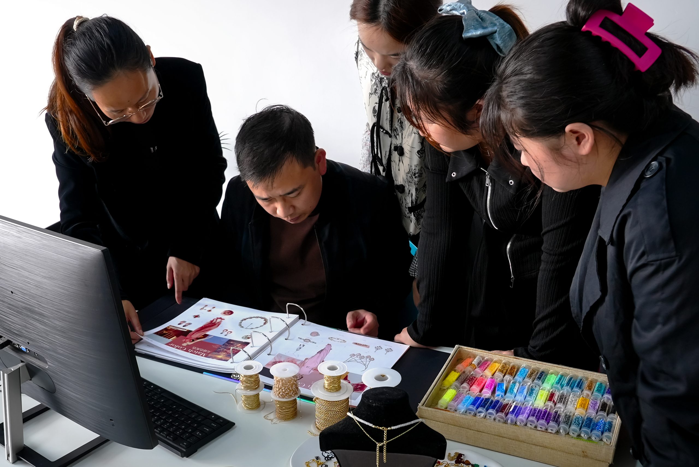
### Where along the depth axis is the eyeglasses located at (x=132, y=113), counting from the camera?
176cm

### How long would a straight line from the man with short black hair located at (x=311, y=229) to pixel (x=639, y=273) be?
89cm

### Along the viewing direction, how far away is the black keyboard located at (x=181, y=421)?
144cm

### How far is the woman wearing eyeglasses located at (x=133, y=156) away from pixel (x=563, y=251)?
94cm

